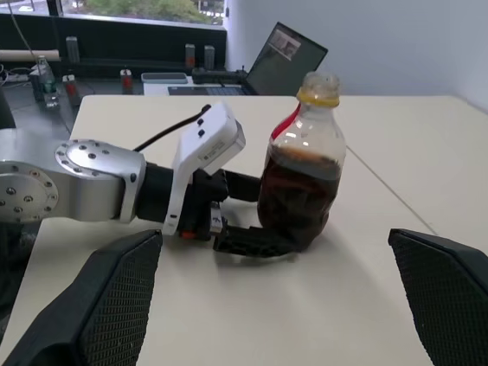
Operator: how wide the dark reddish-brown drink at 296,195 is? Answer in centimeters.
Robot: roughly 6.5 cm
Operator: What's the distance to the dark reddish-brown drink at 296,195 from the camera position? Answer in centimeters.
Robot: roughly 28.4 cm
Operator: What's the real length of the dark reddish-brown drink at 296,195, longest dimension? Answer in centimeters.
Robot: roughly 14.1 cm
